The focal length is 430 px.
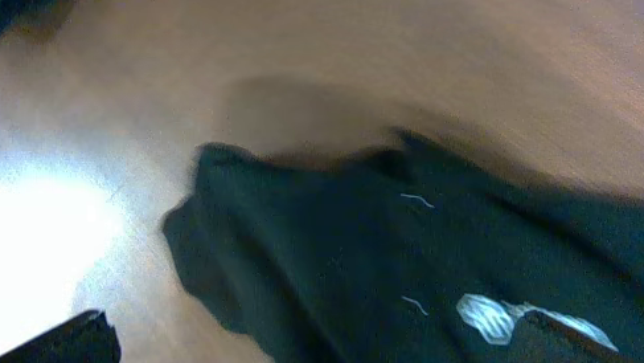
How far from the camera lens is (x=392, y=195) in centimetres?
30.3

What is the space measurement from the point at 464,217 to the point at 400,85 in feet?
0.40

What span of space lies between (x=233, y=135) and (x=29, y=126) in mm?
215

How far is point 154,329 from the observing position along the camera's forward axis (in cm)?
36.7

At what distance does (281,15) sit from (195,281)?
24.1cm

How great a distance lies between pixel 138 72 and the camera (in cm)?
39.7

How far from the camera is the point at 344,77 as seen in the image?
1.183 ft

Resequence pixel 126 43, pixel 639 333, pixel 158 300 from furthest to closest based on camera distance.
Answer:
pixel 126 43 → pixel 158 300 → pixel 639 333

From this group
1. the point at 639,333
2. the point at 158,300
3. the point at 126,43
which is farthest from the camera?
the point at 126,43

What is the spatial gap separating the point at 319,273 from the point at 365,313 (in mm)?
43

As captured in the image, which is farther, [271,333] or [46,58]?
[46,58]

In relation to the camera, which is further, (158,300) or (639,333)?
(158,300)

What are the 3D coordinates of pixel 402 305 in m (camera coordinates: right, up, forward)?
(0.056, -0.086, 0.302)

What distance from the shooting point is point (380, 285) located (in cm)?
30.3

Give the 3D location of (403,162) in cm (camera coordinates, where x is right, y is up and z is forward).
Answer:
(5.8, 1.4, 30.8)

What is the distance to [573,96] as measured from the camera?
32.6 centimetres

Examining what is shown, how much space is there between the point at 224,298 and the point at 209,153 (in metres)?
0.12

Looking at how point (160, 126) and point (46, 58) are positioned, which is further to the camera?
point (46, 58)

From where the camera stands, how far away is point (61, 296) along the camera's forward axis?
387mm

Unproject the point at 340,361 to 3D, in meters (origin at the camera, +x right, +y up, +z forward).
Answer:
(0.013, -0.128, 0.308)

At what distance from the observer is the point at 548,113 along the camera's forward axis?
32.8 centimetres

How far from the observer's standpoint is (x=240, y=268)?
12.74 inches

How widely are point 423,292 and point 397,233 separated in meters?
0.04
